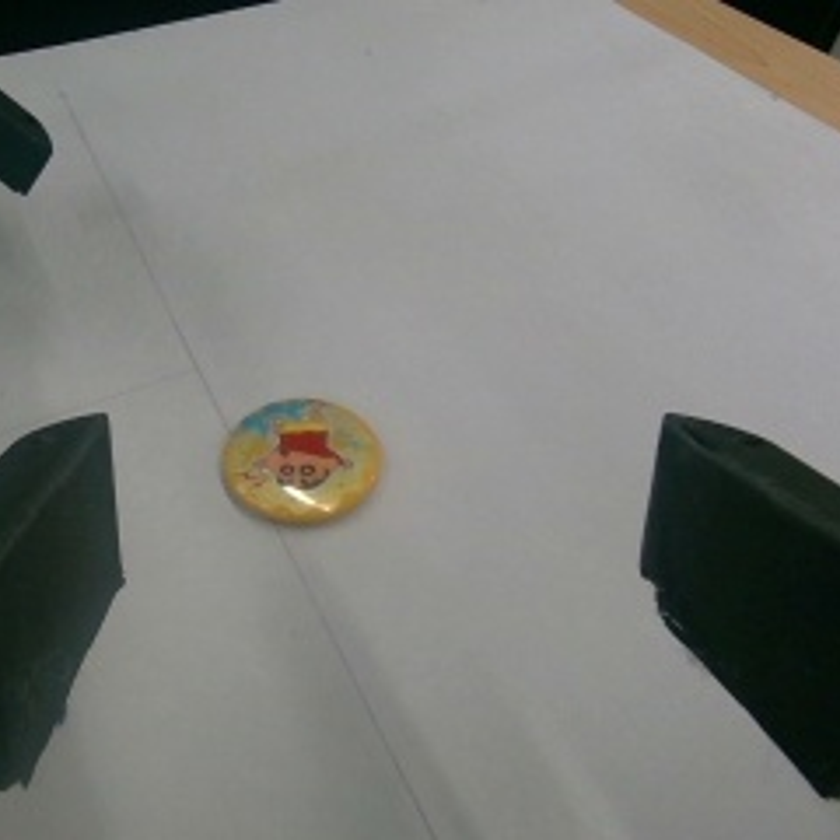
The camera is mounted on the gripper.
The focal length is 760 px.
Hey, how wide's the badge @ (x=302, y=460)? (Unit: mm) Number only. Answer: 43
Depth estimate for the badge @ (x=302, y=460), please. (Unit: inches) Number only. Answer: 8.2
